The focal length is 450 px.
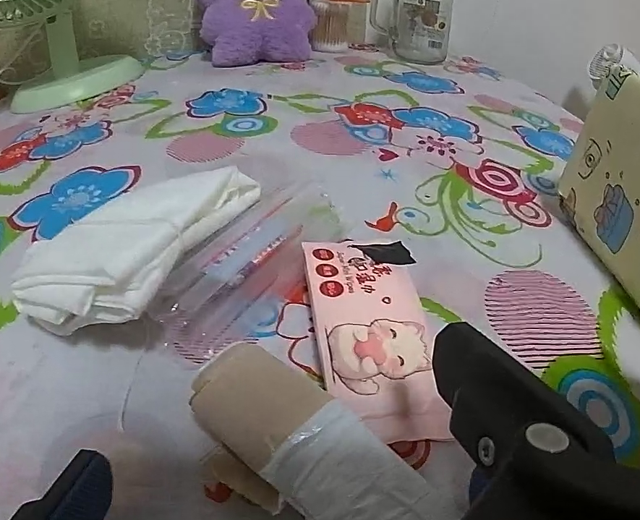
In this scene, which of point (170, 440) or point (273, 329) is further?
point (273, 329)

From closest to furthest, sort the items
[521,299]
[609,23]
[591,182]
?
[521,299] < [591,182] < [609,23]

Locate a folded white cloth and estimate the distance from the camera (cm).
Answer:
(132,251), 13.0 cm

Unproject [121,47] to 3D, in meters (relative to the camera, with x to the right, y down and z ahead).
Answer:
(-0.275, -0.319, 0.548)

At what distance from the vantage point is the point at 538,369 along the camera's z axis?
0.15 meters

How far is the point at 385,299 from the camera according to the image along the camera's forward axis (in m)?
0.16

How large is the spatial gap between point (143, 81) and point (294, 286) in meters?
0.40

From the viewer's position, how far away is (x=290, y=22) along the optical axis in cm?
47.6

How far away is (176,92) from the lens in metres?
0.40

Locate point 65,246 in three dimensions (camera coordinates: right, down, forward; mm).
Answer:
(-88, -7, 137)

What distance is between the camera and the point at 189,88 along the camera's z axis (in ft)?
1.36

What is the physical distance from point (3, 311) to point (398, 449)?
0.568 ft

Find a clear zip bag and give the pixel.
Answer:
(241, 265)

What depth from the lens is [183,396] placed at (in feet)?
0.44

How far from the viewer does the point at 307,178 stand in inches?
9.93

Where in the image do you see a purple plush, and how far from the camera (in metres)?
(255, 5), 0.458 metres

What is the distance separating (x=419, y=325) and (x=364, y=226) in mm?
76

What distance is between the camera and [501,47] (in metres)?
0.69

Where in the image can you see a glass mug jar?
(421, 12)

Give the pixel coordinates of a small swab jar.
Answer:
(331,23)

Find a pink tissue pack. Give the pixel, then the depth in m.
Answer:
[367, 330], 0.146 m

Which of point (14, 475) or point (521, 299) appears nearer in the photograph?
point (14, 475)

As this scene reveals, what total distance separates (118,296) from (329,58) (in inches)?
19.02
